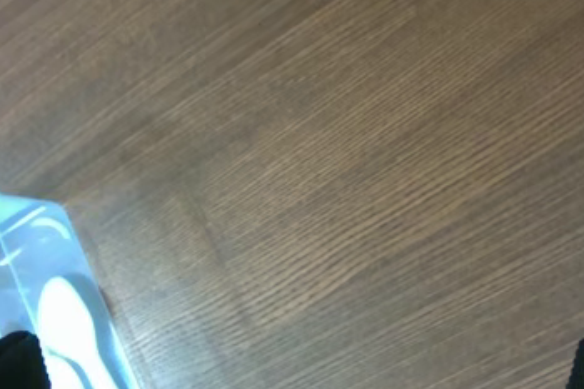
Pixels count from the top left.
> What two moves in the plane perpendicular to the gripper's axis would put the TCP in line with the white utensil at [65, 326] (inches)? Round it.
Move the gripper 6 in left and 6 in down.
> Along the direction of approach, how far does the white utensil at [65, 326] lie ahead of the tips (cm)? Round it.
Looks like 18 cm.
